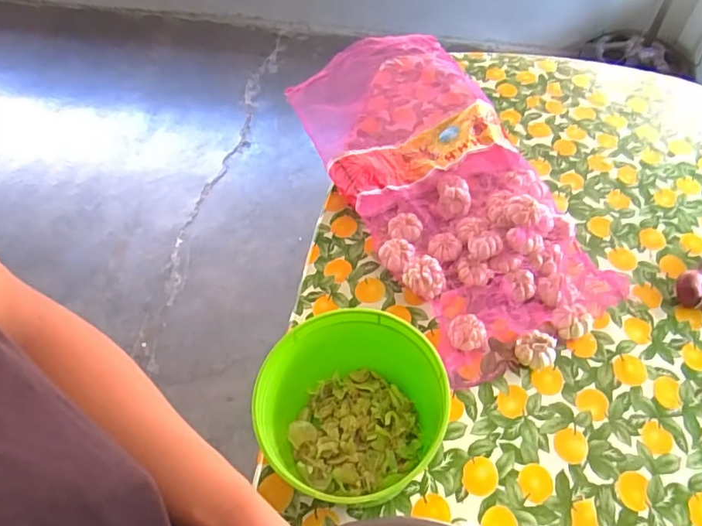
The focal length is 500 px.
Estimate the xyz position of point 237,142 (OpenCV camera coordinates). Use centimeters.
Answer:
(-44.3, -47.3, 200.9)

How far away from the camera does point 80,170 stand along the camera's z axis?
1.958m

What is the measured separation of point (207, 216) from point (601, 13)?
6.185 ft

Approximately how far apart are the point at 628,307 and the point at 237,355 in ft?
3.697

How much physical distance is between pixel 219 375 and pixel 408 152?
3.056ft

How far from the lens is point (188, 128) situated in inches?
82.59

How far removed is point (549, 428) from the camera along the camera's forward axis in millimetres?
668

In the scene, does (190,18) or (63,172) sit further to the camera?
(190,18)

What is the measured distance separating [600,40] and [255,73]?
1.573 meters

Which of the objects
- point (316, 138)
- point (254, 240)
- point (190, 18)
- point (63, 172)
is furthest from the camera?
point (190, 18)

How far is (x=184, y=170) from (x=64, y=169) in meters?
0.454

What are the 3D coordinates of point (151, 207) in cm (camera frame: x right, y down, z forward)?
(-70.7, -19.7, 184.7)

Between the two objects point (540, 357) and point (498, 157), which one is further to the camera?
point (498, 157)

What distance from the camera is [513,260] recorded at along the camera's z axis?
768mm

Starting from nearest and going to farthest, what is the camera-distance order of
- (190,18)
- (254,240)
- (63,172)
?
1. (254,240)
2. (63,172)
3. (190,18)

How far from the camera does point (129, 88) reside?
7.704 ft

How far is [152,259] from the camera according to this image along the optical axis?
1.736m

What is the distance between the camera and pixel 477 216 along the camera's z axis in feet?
2.756

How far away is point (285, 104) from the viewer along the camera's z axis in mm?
2185

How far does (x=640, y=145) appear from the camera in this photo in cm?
97.5

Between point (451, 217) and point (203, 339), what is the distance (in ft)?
3.303

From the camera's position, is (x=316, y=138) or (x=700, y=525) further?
(x=316, y=138)

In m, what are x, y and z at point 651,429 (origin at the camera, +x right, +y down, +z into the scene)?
(0.412, 0.229, 0.657)
